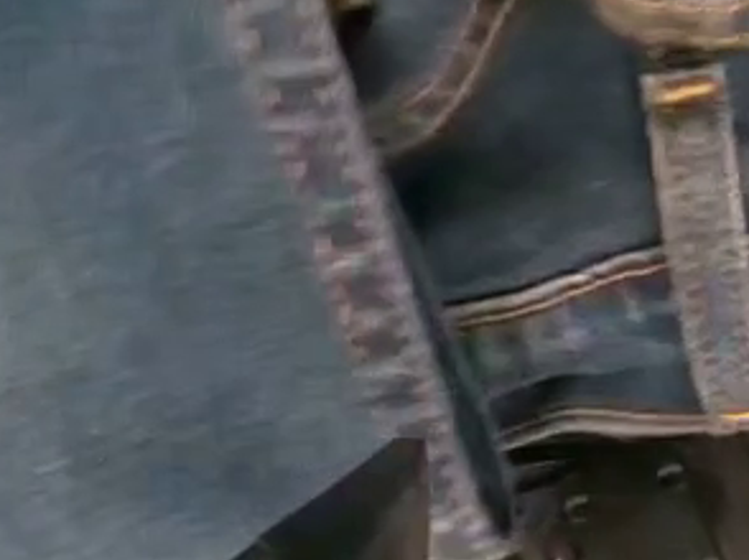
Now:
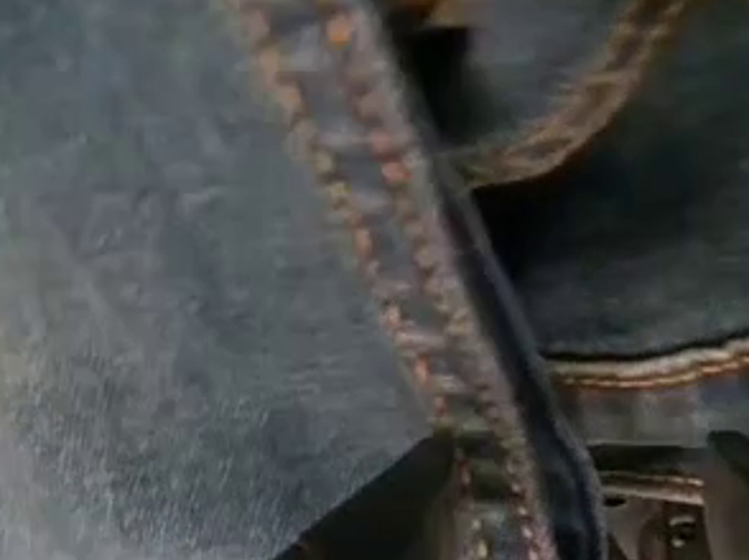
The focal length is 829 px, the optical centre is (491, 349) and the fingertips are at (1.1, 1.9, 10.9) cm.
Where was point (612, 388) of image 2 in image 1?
[501, 321]
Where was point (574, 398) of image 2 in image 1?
[474, 341]
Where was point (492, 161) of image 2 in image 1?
[394, 120]
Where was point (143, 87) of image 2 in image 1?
[130, 66]
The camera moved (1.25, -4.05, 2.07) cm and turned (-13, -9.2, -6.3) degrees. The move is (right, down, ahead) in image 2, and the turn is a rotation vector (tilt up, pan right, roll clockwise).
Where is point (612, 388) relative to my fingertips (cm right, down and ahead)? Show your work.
Match in image 1: (501, 321)
Lens distortion: small
Corrected for the turn = (501, 321) rotated by (13, 9.2, 6.3) degrees = (652, 135)
Parallax in y = 135 - 388 = -253 px
Pixels from centre = 135 - 349 = -214 px
Depth = (focal length * move down - pixels from centre * move ahead) / parallax = (829 * (-4.05) - (-214) * 2.07) / (-253) = (-3357.45 - (-442.98)) / (-253) = -2914.47 / (-253) = 11.5 cm
Right of the camera = (x - centre x) * depth / focal length = (612 - 491) * 11.5 / 829 = 1.7 cm
Down from the camera = (y - centre y) * depth / focal length = (388 - 349) * 11.5 / 829 = 0.5 cm
Offset = (right, down, depth) - fingertips = (1.7, 0.5, 11.5) - (1.1, 1.9, 10.9) = (0.6, -1.4, 0.6) cm
Would closing now pinch that exact spot? maybe
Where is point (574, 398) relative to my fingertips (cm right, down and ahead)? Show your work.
Match in image 1: (474, 341)
Lens distortion: small
Corrected for the turn = (474, 341) rotated by (13, 9.2, 6.3) degrees = (621, 154)
Parallax in y = 154 - 398 = -244 px
Pixels from centre = 154 - 349 = -195 px
Depth = (focal length * move down - pixels from centre * move ahead) / parallax = (829 * (-4.05) - (-195) * 2.07) / (-244) = (-3357.45 - (-403.65)) / (-244) = -2953.8 / (-244) = 12.1 cm
Right of the camera = (x - centre x) * depth / focal length = (574 - 491) * 12.1 / 829 = 1.2 cm
Down from the camera = (y - centre y) * depth / focal length = (398 - 349) * 12.1 / 829 = 0.7 cm
Offset = (right, down, depth) - fingertips = (1.2, 0.7, 12.1) - (1.1, 1.9, 10.9) = (0.1, -1.2, 1.2) cm
Would closing now pinch that exact spot? no
